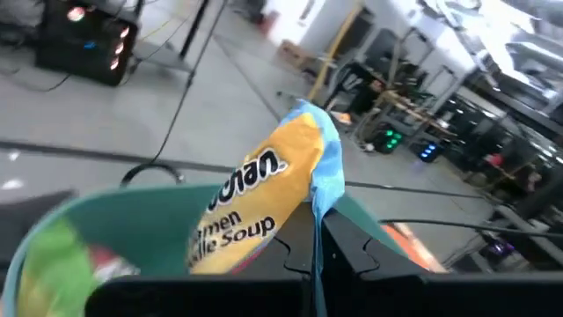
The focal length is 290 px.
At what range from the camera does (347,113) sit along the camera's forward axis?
4487 mm

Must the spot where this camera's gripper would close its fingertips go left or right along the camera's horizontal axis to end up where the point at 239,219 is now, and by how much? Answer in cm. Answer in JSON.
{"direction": "left", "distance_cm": 2.7}

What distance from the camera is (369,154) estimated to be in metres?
4.194

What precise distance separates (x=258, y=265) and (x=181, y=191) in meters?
0.126

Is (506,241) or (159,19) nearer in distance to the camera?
(506,241)

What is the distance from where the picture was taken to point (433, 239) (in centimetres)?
291.2

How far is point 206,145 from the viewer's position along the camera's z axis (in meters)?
2.062

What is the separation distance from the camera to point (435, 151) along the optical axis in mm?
5312

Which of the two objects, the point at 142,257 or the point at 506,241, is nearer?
the point at 142,257

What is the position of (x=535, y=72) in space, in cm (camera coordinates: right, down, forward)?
(416.3, -147.2, 467.2)

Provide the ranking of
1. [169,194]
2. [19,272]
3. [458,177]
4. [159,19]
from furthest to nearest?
[458,177], [159,19], [169,194], [19,272]

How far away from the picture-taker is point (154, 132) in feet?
6.094

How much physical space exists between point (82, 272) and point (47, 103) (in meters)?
1.914

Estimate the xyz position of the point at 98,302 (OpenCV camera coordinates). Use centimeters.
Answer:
(-2.4, 1.8, 3.6)

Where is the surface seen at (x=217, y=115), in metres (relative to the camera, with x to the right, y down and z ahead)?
(-0.583, -0.403, 2.511)

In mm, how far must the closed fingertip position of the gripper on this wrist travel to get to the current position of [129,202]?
100

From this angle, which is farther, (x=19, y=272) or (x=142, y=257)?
(x=142, y=257)

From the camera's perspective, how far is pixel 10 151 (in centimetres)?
121.9

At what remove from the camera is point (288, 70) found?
5.243 m

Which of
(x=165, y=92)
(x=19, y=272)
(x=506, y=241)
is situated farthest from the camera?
(x=165, y=92)

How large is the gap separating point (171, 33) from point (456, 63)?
181.46 inches

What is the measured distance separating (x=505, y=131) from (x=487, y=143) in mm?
320

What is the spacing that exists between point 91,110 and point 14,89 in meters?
0.341

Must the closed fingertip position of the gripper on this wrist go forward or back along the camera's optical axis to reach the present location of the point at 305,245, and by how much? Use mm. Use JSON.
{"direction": "back", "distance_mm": 39}

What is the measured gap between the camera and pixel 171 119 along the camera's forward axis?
2.096 m

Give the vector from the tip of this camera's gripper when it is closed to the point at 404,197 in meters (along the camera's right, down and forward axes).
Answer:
(1.492, 0.431, 3.440)

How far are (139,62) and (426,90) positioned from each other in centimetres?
451.0
